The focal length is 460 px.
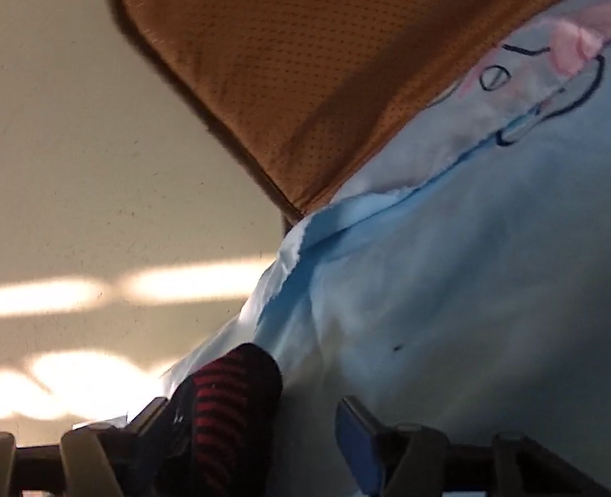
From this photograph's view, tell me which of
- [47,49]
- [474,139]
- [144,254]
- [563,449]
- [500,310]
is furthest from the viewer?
[144,254]

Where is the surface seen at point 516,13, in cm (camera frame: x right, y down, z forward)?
(13.2, -14.8, 24.5)

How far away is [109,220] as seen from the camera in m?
0.315

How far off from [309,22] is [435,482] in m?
0.246

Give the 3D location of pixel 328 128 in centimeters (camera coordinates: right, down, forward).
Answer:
(1.5, -7.2, 27.7)

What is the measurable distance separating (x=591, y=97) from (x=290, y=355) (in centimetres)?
19.1

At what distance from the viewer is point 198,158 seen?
301 millimetres

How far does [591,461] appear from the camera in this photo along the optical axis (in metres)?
0.094

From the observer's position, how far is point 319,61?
259 mm

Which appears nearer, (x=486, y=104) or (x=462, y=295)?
(x=462, y=295)

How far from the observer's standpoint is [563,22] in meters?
0.227

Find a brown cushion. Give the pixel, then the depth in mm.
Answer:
[324,39], 254 mm

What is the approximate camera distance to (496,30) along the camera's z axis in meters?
0.250

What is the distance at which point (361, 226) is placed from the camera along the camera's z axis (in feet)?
0.819

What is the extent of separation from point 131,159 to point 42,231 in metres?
0.094

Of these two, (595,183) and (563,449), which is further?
(595,183)

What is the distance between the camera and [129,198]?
12.21 inches

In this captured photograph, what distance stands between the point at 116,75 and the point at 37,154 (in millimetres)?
83
